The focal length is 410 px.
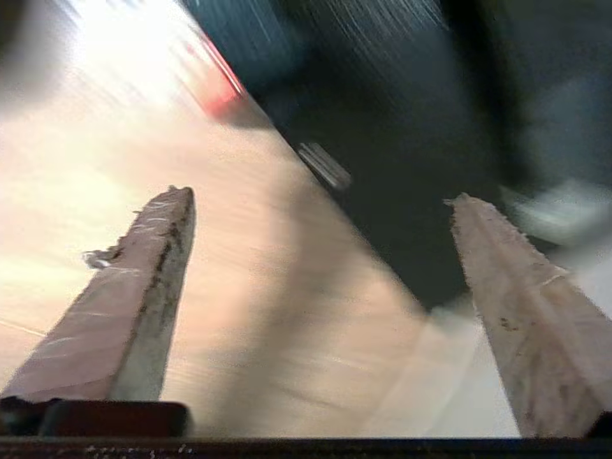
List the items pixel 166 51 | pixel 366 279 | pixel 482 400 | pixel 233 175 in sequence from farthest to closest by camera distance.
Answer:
pixel 482 400 → pixel 366 279 → pixel 233 175 → pixel 166 51

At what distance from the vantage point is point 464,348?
532mm

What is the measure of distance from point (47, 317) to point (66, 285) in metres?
0.047

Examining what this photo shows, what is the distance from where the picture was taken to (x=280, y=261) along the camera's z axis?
382 mm

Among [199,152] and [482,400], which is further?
[482,400]

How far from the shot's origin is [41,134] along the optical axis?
0.274 m

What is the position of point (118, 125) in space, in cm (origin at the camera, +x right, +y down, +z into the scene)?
(-13.0, -7.2, 27.9)

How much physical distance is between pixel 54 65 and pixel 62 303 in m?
0.217

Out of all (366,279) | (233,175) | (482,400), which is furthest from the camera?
(482,400)

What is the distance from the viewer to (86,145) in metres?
0.284

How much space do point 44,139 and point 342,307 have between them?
30.6cm

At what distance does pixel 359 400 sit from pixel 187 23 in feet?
1.628

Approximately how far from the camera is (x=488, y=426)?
0.536m

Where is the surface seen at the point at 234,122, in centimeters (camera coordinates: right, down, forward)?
(-5.2, -7.6, 29.5)

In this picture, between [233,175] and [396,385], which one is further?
[396,385]

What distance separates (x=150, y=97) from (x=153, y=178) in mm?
62

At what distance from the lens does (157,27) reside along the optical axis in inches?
9.76

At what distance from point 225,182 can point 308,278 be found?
13.4 centimetres

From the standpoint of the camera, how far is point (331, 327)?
453 mm

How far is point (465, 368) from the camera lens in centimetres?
56.0

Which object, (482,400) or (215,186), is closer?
(215,186)

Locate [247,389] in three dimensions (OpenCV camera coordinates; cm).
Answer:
(-7.2, 19.5, 49.6)

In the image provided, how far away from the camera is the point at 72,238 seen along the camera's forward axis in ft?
1.073
